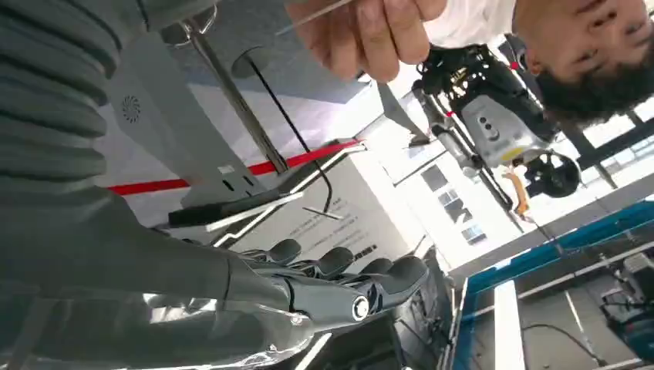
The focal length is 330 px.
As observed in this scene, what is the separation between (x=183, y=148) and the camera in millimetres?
1040

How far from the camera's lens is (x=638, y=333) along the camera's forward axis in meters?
1.399

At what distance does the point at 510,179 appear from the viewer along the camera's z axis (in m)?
1.610

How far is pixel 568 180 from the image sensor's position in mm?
1592

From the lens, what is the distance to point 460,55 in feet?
5.429

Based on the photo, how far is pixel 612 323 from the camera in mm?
1511

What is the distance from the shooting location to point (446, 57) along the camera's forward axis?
1.700m

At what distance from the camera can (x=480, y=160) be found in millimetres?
1818
